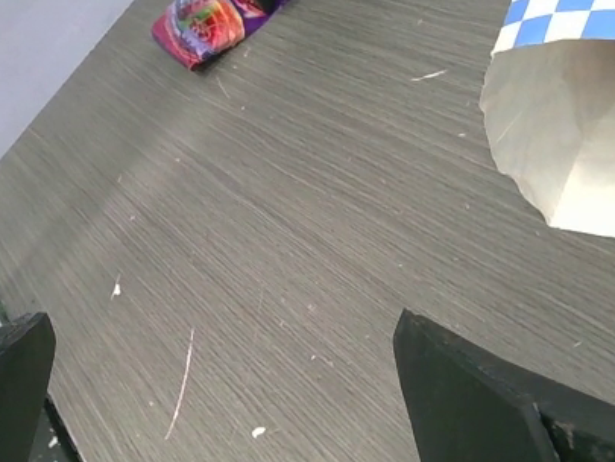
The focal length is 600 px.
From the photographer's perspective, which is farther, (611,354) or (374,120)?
(374,120)

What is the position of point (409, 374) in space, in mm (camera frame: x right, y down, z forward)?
(24, 34, 143)

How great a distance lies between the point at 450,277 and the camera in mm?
360

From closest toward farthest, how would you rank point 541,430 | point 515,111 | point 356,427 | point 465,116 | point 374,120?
1. point 541,430
2. point 515,111
3. point 356,427
4. point 465,116
5. point 374,120

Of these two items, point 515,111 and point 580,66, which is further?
point 580,66

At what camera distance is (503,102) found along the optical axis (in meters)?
0.282

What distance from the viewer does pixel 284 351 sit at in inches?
15.11

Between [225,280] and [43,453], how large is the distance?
0.646ft

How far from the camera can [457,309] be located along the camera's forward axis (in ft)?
1.141

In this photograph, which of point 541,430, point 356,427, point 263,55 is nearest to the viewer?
point 541,430

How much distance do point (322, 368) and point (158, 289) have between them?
163mm

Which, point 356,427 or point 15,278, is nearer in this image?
point 356,427

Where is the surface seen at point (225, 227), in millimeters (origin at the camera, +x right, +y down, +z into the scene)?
(-64, -3, 460)

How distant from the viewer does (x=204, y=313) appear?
1.405ft

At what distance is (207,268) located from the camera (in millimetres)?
448

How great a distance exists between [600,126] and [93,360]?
0.384 metres

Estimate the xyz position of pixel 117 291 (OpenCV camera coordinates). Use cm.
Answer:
(-15.8, 5.0, 48.2)

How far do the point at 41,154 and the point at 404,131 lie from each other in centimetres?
42.5

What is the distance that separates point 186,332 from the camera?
0.428 m

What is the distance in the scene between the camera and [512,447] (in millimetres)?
92

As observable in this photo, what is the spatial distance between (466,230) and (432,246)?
0.022 metres

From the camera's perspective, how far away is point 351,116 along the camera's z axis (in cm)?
45.4

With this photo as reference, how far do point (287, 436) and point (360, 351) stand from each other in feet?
0.221
